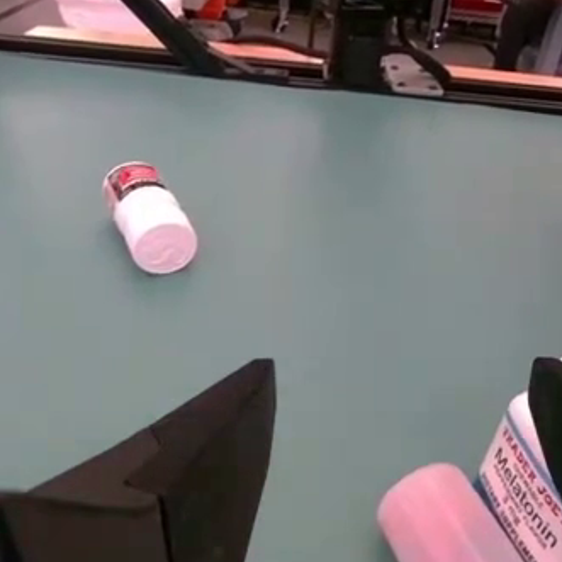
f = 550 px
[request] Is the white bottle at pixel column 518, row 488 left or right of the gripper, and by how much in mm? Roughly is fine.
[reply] right 41 mm
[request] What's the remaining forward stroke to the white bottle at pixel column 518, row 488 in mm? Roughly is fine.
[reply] 38 mm
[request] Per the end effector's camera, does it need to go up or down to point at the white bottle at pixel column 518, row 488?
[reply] down
